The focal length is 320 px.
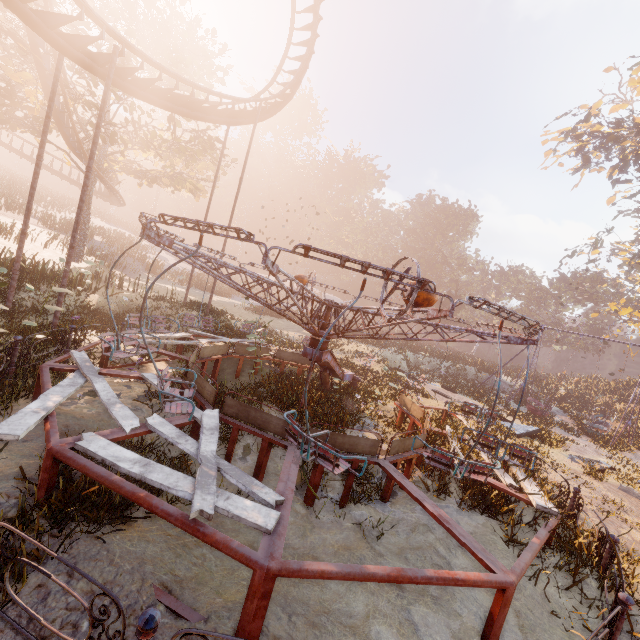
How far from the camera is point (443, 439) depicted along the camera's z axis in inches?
424

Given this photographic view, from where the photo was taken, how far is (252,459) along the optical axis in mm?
7352

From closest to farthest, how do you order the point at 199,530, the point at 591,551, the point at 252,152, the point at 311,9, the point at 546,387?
the point at 199,530 < the point at 591,551 < the point at 311,9 < the point at 546,387 < the point at 252,152

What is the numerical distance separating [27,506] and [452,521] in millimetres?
5910

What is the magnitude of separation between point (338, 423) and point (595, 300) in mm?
54994

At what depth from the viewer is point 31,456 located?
5.02 meters

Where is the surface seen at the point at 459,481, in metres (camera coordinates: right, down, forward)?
(3.43, 3.98, 7.88)

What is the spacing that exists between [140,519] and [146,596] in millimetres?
1341

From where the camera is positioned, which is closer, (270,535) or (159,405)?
(270,535)

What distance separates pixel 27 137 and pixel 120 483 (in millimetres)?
85825

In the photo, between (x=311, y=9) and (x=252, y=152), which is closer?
(x=311, y=9)

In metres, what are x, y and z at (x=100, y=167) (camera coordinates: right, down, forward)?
(-15.71, -10.92, 22.91)

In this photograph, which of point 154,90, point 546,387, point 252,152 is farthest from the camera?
point 252,152

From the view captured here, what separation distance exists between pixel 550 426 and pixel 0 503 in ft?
81.6

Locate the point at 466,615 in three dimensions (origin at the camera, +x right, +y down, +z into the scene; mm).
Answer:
(2023, 4080, 4418)

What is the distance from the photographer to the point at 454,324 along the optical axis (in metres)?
48.3

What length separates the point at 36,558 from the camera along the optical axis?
3.57 m

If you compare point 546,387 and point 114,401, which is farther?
point 546,387

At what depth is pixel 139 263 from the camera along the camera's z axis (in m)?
31.9

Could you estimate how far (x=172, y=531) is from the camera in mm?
4699

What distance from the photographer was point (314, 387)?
462 inches

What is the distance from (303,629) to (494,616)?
7.90ft

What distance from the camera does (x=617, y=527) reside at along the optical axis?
7.79m
